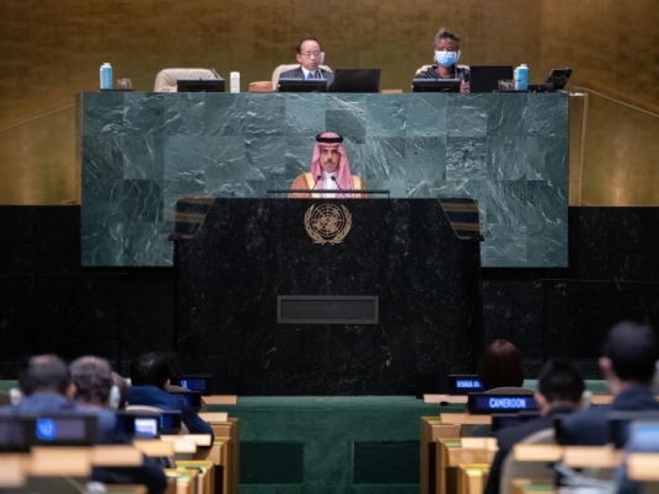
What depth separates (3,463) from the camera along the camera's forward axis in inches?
347

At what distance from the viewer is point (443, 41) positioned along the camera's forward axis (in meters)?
26.8

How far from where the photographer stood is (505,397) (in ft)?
46.1

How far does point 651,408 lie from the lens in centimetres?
1019

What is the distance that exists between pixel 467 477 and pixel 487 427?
125cm

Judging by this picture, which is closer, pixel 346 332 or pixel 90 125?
pixel 346 332

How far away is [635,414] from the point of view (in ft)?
31.3

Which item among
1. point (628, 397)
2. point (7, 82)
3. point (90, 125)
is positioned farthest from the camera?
point (7, 82)

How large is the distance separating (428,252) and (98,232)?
4.83m

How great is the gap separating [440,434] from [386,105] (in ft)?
32.4

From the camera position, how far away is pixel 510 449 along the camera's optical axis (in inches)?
470

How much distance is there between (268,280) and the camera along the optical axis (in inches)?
845

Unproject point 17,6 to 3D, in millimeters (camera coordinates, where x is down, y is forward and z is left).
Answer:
(-2687, 33834, 3484)

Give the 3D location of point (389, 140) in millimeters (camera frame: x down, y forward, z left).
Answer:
(-908, 25845, -509)

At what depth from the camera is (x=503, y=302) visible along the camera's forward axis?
25551 mm

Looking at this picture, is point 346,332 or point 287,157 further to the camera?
point 287,157

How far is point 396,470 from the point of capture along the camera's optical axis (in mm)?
20376

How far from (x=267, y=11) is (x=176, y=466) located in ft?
69.7

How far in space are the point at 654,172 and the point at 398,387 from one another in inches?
449

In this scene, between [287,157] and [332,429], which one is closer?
[332,429]

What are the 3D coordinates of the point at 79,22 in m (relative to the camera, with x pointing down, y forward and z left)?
(-2.53, 34.09, 2.82)

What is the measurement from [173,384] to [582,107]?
53.6 ft

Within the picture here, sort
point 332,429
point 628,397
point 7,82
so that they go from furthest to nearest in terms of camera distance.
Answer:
point 7,82
point 332,429
point 628,397
